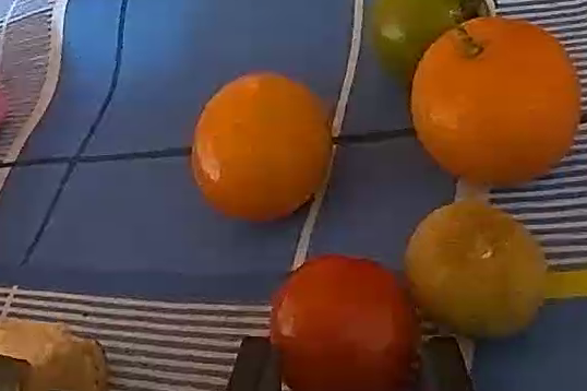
If the camera image were flipped horizontally, on which side of the red tomato near column 340, row 314 would the yellowish fruit near column 474, row 264 appear, right or left?
Answer: left
In pixel coordinates where y counts downward from the top row, which of the green fruit near column 419, row 3 or the yellowish fruit near column 474, row 264 has the smaller y value?
Answer: the green fruit
Of the two ends of the x-interval covering the yellowish fruit near column 474, row 264 and the red tomato near column 340, row 314, which, right or left, is set by the yellowish fruit near column 474, row 264?
Answer: right
